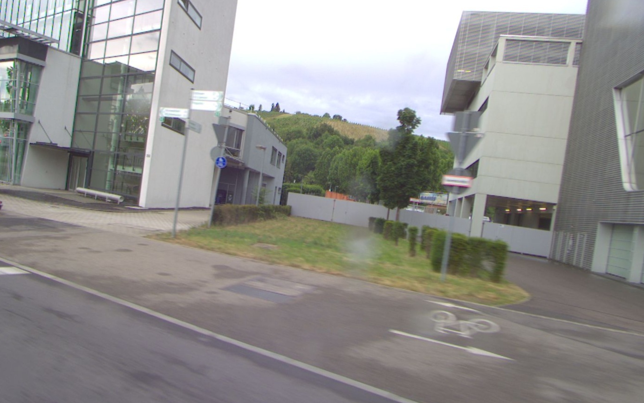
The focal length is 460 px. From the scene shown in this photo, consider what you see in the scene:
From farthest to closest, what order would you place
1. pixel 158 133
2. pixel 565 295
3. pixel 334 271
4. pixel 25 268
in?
1. pixel 158 133
2. pixel 565 295
3. pixel 334 271
4. pixel 25 268

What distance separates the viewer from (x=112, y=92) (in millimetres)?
32379

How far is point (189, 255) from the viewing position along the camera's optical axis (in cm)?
1003

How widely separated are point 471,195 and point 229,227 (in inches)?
1237

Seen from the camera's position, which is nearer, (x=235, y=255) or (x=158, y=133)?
(x=235, y=255)

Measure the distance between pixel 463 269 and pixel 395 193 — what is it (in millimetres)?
19675

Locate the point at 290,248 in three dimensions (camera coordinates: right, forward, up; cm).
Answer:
(-98, 1396, -138)

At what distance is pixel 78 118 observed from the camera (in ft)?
99.8

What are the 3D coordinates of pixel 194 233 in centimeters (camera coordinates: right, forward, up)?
(-422, 1477, -102)

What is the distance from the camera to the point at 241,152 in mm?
44113

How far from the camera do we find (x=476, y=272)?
12.8 m

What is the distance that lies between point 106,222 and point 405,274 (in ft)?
32.1

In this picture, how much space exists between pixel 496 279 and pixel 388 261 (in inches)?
116

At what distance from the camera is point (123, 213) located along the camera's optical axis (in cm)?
1981

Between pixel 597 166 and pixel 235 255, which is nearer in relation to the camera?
pixel 235 255

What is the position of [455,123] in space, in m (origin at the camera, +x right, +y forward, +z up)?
(3.00, 10.87, 1.71)

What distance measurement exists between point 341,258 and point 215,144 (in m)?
26.2

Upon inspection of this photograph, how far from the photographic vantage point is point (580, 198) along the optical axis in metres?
34.2

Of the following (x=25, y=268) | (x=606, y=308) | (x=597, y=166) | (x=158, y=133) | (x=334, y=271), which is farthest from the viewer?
(x=597, y=166)

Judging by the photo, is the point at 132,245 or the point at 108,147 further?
the point at 108,147

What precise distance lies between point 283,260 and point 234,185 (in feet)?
133

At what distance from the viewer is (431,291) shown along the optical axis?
30.2 ft

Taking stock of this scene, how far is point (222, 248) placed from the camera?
11462 millimetres
